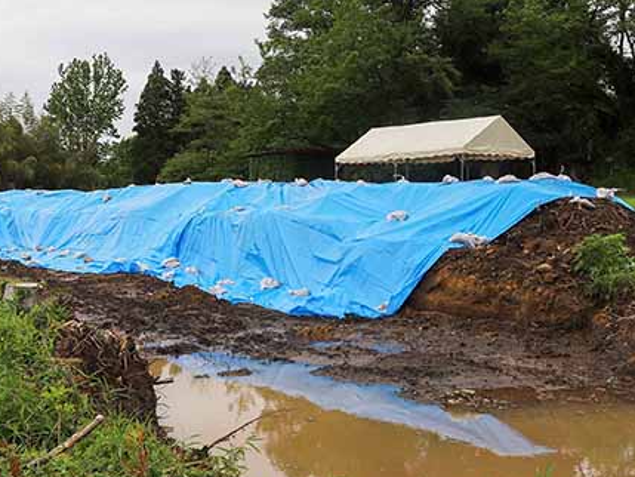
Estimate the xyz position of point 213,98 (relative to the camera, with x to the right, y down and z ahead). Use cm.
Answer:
(-414, -555, 2745)

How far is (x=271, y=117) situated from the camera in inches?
889

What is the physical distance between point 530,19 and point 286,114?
770 centimetres

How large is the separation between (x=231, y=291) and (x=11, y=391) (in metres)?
5.50

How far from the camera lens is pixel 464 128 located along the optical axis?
16462mm

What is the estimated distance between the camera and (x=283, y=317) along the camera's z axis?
24.1 ft

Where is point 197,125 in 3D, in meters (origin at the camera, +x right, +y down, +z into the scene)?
(-4.94, -4.64, 28.26)

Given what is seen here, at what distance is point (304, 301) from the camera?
7646mm

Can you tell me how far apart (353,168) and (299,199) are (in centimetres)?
1029

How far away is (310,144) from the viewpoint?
74.3 ft

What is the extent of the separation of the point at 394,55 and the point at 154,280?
43.4 ft

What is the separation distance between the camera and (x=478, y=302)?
6897 mm

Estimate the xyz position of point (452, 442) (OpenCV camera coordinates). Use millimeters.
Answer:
(763, 1162, 3995)

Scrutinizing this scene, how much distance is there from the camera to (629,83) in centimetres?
2245

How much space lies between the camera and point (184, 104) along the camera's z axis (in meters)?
31.3

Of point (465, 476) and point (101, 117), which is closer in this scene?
point (465, 476)

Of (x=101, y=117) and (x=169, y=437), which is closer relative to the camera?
(x=169, y=437)

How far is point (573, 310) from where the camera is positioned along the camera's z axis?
6329 mm

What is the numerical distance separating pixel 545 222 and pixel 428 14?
17.5m

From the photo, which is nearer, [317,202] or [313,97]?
[317,202]

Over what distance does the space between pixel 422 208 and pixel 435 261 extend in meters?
1.27

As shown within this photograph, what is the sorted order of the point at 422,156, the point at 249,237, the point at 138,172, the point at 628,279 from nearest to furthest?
the point at 628,279, the point at 249,237, the point at 422,156, the point at 138,172

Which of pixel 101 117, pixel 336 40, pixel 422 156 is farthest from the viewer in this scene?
pixel 101 117
